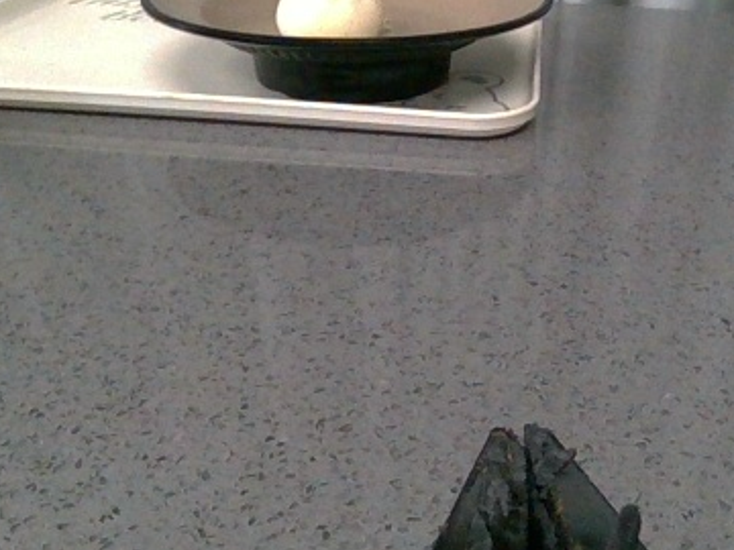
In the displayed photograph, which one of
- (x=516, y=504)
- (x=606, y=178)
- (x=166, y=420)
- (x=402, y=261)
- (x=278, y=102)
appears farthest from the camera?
(x=278, y=102)

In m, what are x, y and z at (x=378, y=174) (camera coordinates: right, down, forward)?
(0.005, -0.045, 0.363)

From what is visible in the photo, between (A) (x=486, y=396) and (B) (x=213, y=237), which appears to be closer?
(A) (x=486, y=396)

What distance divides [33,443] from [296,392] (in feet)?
0.226

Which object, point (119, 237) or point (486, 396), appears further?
point (119, 237)

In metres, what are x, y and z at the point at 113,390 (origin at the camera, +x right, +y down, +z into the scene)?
(-0.071, 0.033, 0.236)

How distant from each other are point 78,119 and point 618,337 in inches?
12.10

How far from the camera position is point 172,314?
0.882 feet

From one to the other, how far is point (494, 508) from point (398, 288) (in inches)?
7.79

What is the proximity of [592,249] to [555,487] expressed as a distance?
0.747ft

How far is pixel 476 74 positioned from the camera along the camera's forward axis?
1.549ft

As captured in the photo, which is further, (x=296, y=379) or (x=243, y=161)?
(x=243, y=161)

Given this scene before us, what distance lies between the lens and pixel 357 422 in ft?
0.721

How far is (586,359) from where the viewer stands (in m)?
0.241

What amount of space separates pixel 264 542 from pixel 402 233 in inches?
6.06

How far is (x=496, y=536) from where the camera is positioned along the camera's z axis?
0.077 meters

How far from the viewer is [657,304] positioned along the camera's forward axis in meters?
0.265

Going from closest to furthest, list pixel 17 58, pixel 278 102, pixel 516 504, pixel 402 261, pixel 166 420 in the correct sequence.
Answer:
pixel 516 504
pixel 166 420
pixel 402 261
pixel 278 102
pixel 17 58

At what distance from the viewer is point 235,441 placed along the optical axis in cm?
21.5

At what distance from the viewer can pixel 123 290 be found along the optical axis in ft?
0.927

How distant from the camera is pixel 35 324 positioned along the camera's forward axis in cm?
26.7

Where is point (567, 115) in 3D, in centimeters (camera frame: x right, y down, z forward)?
(10.7, -8.5, 42.2)
